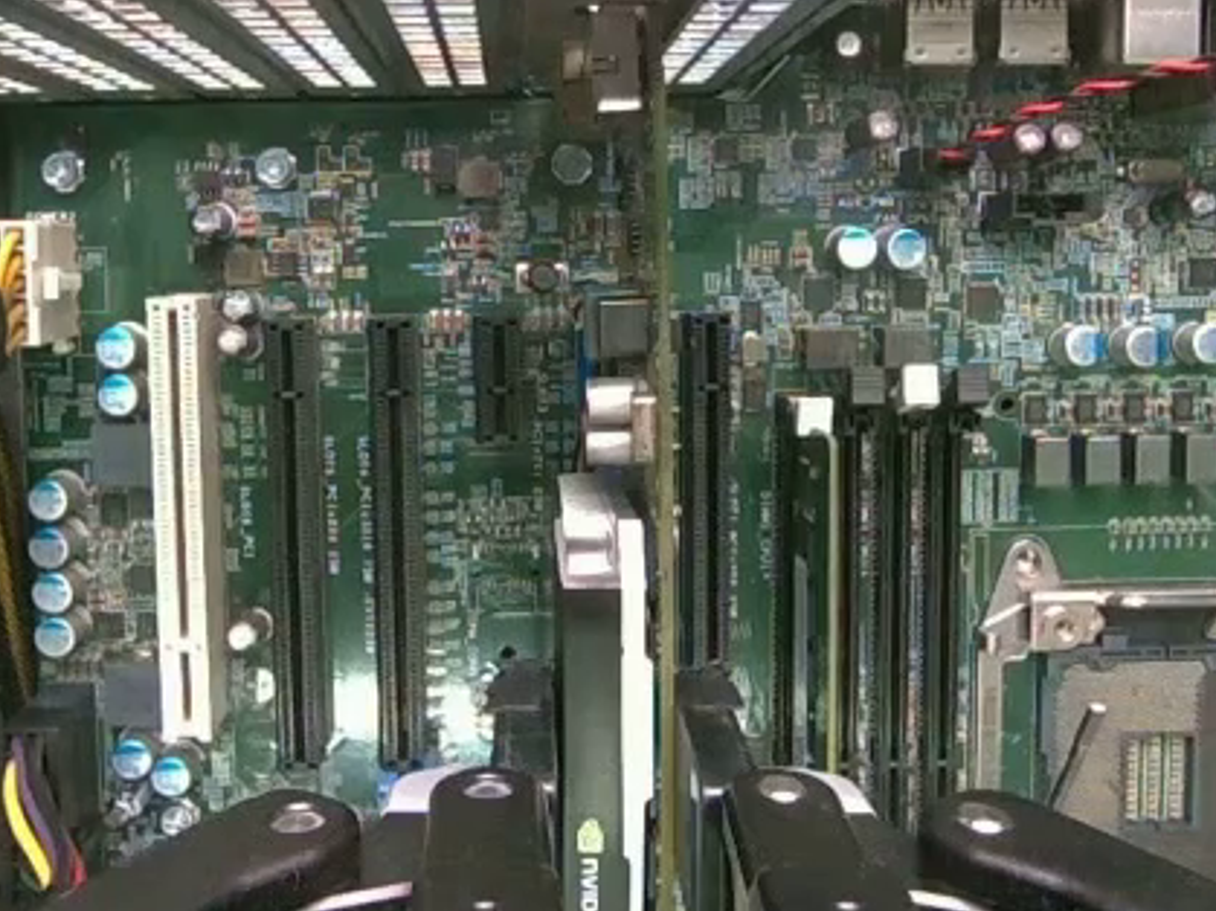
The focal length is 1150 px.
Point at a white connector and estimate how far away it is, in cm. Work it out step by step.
Pixel: (181, 323)
Endpoints: (183, 294), (198, 738)
Size in pixels = √((198 − 183)² + (738 − 294)²) = 444 px
True size ≈ 8.5 cm
Distance from the camera = focal length × true size ÷ size in pixels = 1150 × 8.5 ÷ 444 = 22.0 cm
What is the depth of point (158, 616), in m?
0.229
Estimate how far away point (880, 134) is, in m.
0.216
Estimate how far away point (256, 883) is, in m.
0.092
